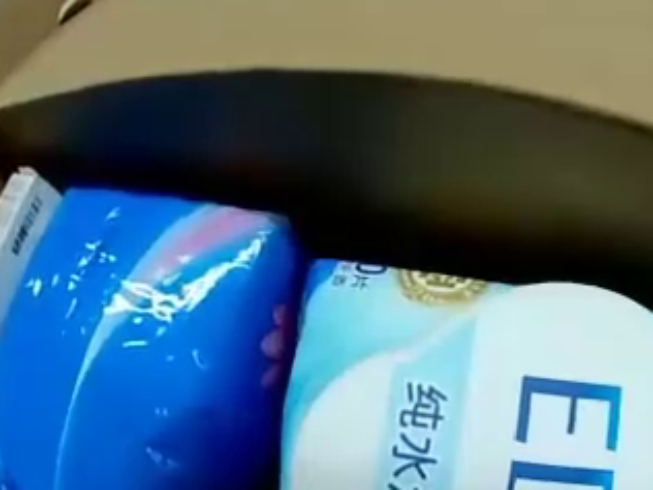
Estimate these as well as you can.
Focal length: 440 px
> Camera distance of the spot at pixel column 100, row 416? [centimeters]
8.4 centimeters
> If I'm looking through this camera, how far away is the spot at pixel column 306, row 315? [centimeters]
9.8 centimeters
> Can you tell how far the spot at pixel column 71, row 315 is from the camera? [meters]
0.096 meters
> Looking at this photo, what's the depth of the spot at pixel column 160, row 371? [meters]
0.088 meters
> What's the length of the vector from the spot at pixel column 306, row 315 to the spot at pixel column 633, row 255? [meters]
0.071 meters
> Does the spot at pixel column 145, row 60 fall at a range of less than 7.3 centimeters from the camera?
nope
